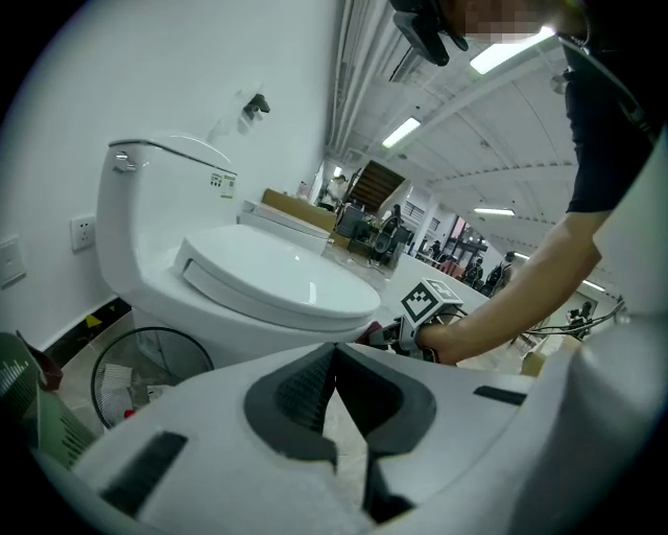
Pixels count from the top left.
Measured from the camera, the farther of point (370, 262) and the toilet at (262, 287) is point (370, 262).
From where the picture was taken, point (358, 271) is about 256 centimetres away.
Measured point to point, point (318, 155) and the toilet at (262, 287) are 413 centimetres apart.
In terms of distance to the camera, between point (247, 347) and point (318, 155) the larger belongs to point (318, 155).
